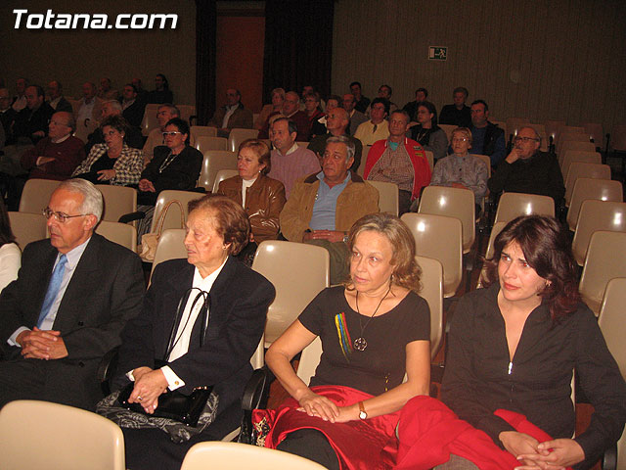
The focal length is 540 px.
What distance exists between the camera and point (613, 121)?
10.4m

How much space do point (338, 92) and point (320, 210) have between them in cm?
796

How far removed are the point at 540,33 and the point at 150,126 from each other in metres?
7.49

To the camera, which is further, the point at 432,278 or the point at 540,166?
the point at 540,166

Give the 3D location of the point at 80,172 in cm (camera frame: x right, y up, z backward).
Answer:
(-221, 59, -515)

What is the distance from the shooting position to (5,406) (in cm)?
150

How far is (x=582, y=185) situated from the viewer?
5.07 m

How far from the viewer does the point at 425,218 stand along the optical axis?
149 inches

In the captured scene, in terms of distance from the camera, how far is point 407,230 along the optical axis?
2262mm

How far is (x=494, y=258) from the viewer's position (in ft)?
7.32

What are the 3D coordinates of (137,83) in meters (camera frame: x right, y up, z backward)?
(-3.91, 3.37, -12.05)

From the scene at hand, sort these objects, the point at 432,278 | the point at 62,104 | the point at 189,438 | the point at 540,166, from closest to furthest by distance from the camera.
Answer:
the point at 189,438 → the point at 432,278 → the point at 540,166 → the point at 62,104

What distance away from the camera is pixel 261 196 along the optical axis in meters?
4.01

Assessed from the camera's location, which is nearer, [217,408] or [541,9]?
[217,408]

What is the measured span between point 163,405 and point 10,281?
113 cm

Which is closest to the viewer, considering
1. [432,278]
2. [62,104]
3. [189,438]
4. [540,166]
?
[189,438]

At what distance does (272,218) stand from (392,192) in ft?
3.66

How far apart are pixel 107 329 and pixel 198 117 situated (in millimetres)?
10087

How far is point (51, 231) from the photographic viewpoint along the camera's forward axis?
244 cm

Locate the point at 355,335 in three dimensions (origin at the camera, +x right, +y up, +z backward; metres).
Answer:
(0.17, -0.40, -2.14)

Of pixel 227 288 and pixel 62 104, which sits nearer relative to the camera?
pixel 227 288

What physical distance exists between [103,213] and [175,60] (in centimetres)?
1052

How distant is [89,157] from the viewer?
17.1 feet
